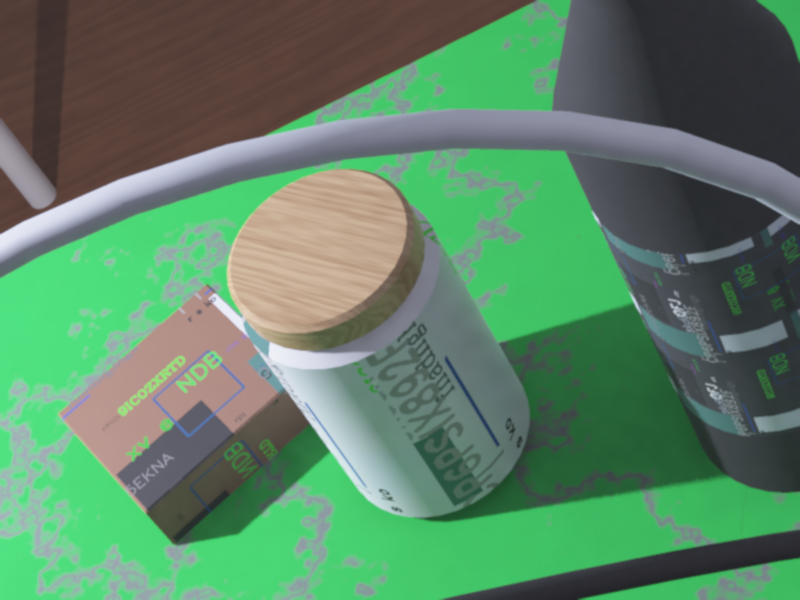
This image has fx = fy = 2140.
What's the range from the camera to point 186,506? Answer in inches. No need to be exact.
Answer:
~33 inches
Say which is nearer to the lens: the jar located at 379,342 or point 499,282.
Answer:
the jar located at 379,342
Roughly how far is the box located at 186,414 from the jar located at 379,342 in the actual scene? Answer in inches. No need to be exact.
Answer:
~6 inches
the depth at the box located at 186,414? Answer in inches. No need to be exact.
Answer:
~34 inches
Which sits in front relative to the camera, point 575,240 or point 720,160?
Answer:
point 720,160
